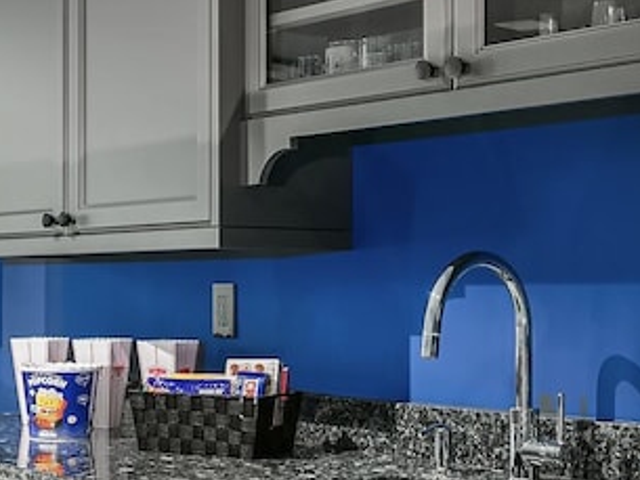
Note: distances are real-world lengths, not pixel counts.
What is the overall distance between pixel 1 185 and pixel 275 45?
95 centimetres

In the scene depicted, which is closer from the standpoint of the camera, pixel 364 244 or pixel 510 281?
pixel 510 281

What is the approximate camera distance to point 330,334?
2870mm

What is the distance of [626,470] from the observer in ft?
7.45

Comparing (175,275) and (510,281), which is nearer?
(510,281)

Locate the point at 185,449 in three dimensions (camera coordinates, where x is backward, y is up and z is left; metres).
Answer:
(-2.63, -0.42, 0.27)

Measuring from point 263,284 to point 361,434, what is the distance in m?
0.47

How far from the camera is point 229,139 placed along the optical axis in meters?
2.57

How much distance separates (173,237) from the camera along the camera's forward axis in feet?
8.77

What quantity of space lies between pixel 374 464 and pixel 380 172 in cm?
61

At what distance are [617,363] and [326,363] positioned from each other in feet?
2.40

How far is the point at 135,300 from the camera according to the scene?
341 centimetres

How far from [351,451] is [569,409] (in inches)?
21.0

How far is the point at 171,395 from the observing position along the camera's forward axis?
2.67 m

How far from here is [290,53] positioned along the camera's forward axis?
2.53m

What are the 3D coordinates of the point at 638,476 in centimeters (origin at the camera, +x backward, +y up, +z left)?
(-224, -39, -53)

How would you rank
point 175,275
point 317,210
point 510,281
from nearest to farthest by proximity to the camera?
point 510,281 < point 317,210 < point 175,275

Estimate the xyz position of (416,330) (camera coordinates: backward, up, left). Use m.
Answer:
(-2.68, -0.18, -0.19)

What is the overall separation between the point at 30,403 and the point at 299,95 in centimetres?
104

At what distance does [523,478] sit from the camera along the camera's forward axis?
2.34 m

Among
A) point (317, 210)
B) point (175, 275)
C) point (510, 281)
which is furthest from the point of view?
point (175, 275)

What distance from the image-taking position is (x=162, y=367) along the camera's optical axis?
3.10m
